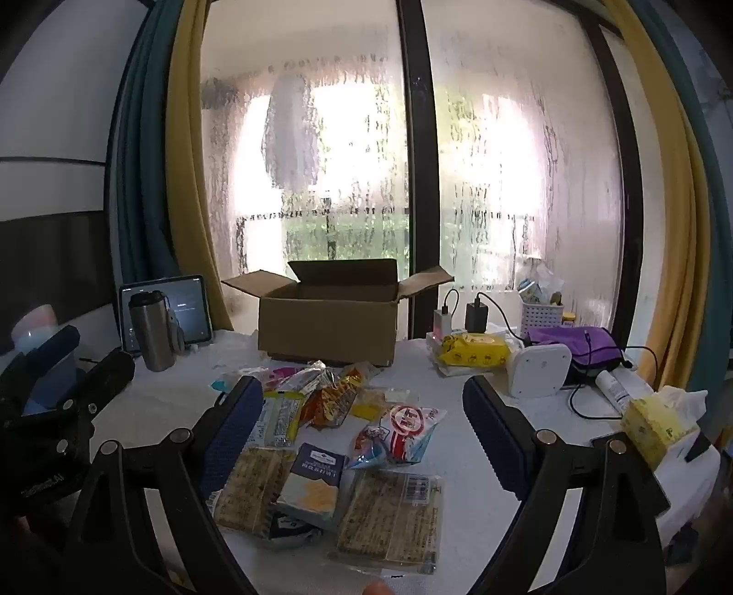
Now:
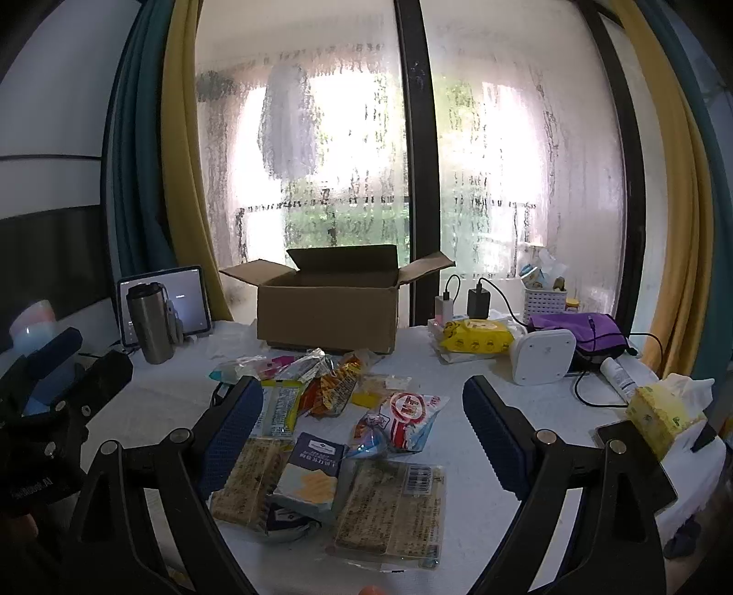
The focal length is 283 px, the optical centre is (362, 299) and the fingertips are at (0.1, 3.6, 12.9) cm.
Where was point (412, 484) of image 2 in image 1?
[411, 494]
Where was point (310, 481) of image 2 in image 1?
[313, 490]
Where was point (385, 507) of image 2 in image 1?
[384, 515]
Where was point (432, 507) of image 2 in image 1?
[430, 516]
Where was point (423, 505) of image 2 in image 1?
[421, 514]
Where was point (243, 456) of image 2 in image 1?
[246, 465]
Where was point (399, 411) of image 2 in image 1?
[398, 424]
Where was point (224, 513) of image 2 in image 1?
[228, 520]
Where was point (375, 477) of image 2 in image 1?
[375, 487]
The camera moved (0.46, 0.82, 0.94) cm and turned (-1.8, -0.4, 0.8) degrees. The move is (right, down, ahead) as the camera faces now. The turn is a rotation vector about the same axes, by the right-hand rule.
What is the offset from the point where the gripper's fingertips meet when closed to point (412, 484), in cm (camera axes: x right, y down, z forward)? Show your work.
Match in image 1: (411, 494)
Lens distortion: too large to triangulate
Estimated depth ≈ 22.4 cm
Right of the camera ≈ 4.7 cm
Down from the camera ≈ 17.7 cm
From the fingertips = (right, down, depth) - fingertips = (4.7, 17.7, 22.4) - (0.1, 3.6, 12.9) = (4.6, 14.1, 9.5) cm
Between the fingers? no
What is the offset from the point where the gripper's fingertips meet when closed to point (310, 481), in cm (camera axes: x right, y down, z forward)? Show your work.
Match in image 1: (313, 490)
Lens distortion: too large to triangulate
Estimated depth ≈ 22.1 cm
Right of the camera ≈ -4.9 cm
Down from the camera ≈ 17.1 cm
From the fingertips = (right, down, depth) - fingertips = (-4.9, 17.1, 22.1) - (0.1, 3.6, 12.9) = (-5.0, 13.5, 9.2) cm
Between the fingers? no
